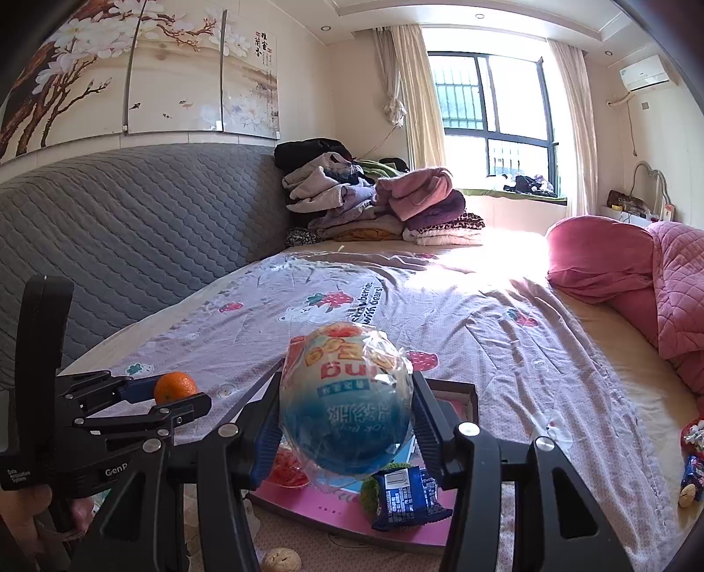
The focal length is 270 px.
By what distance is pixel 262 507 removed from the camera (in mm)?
209

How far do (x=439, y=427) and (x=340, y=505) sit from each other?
0.218 m

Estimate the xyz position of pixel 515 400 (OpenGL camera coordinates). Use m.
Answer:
(0.234, -0.130, -0.314)

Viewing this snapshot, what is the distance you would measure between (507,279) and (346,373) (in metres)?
0.727

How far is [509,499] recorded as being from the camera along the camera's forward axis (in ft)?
0.605

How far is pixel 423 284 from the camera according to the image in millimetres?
681

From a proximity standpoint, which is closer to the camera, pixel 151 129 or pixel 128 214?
pixel 128 214

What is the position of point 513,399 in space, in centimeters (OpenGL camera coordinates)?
(23.2, -13.0, -31.6)

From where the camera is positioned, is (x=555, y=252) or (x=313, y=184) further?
(x=313, y=184)

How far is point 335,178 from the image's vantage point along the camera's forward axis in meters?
1.266

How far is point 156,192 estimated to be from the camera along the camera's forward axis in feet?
2.216

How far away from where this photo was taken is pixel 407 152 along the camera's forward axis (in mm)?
2303

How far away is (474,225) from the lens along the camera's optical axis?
1.104 m

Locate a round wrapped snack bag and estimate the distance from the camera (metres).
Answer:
(346, 401), 0.079 metres

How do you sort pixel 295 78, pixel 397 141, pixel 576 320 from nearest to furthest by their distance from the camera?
pixel 576 320, pixel 295 78, pixel 397 141

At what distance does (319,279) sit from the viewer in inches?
30.73

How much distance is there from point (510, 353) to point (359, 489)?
339mm

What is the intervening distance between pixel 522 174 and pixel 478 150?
621mm
